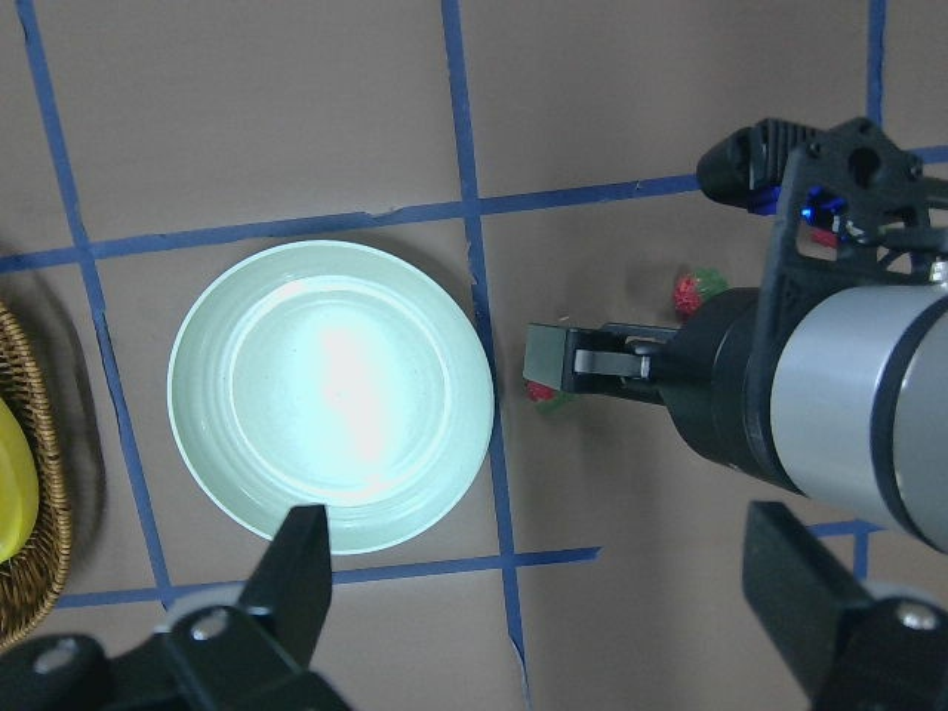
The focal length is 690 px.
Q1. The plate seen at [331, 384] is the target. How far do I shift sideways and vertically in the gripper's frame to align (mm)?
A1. Left: 115 mm and down: 38 mm

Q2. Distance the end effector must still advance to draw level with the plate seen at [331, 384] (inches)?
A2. 10.7 in

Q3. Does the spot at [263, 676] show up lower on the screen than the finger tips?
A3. Yes

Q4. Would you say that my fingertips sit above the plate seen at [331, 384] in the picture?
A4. No

